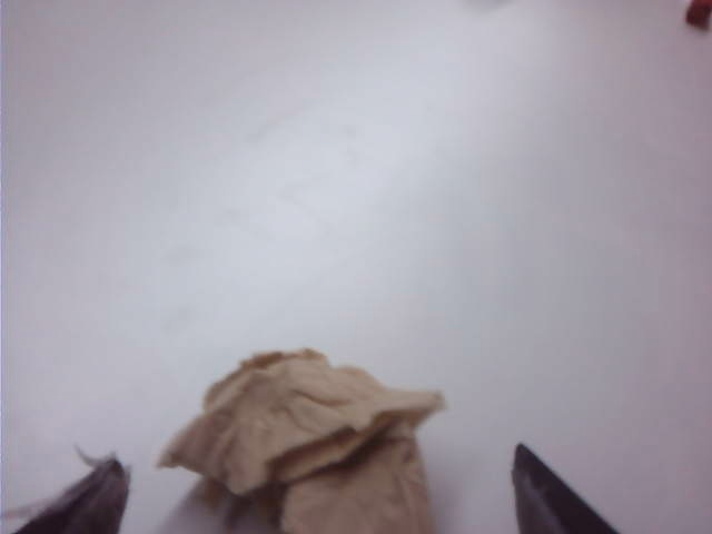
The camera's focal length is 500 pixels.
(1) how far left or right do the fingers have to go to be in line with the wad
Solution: left 0.004 metres
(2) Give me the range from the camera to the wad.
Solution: 0.122 metres
